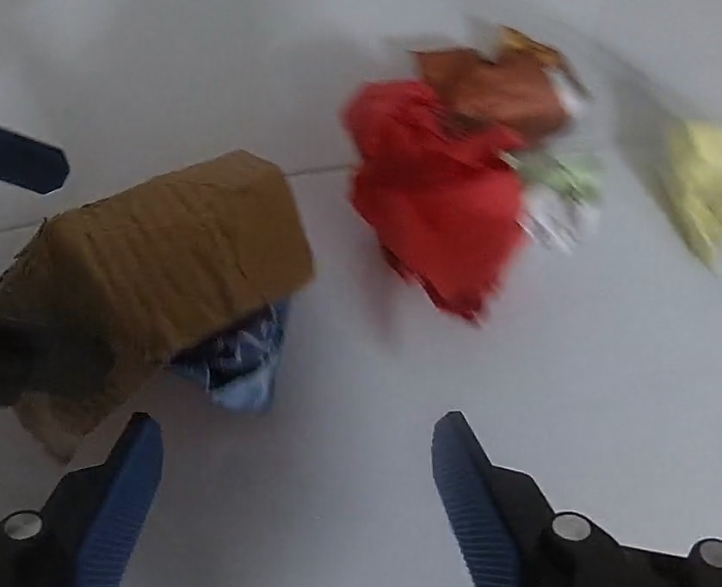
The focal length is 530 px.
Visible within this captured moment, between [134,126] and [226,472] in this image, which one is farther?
[134,126]

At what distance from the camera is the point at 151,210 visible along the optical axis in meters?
0.124

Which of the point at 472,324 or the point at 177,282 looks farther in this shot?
the point at 472,324

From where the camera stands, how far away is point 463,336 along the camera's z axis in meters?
0.165

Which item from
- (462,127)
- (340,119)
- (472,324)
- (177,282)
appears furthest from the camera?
(340,119)

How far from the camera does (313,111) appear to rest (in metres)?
0.202

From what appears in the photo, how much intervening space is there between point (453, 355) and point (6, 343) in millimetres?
124

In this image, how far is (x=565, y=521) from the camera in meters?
0.079

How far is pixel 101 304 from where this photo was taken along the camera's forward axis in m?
0.114

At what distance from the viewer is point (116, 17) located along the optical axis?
0.238 metres

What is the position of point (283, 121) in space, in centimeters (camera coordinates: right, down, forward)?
(-3.0, -6.8, 20.1)

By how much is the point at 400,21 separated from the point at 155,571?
0.793 ft

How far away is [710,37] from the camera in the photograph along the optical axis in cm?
22.5

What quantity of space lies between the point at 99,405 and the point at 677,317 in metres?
0.185

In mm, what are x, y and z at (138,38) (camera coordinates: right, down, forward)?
(-109, -130, 229)

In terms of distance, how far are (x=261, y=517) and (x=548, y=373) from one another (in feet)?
0.322

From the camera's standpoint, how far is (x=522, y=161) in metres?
0.162

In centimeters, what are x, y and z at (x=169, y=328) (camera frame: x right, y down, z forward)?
(-4.4, 0.8, 11.7)

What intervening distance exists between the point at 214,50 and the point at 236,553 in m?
0.208

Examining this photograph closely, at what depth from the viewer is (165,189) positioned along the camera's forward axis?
128 millimetres

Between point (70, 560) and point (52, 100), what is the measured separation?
0.230 metres

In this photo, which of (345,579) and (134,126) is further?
(134,126)

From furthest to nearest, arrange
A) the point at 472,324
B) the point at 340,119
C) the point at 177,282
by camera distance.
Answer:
the point at 340,119, the point at 472,324, the point at 177,282
